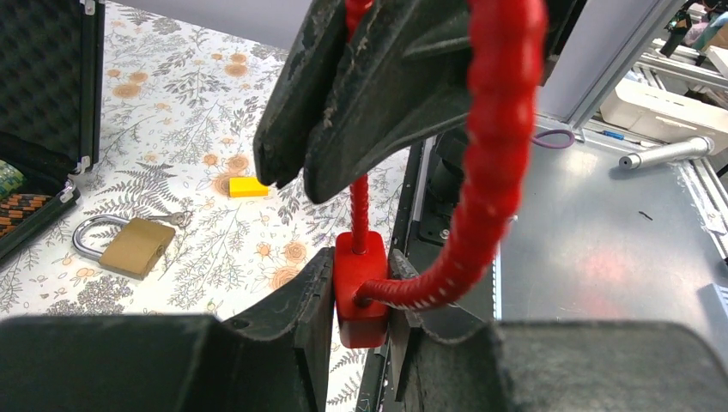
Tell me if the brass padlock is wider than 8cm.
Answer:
no
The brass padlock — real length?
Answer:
It's about 10cm long.
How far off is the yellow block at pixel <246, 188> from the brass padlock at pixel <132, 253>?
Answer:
Roughly 15cm in a straight line.
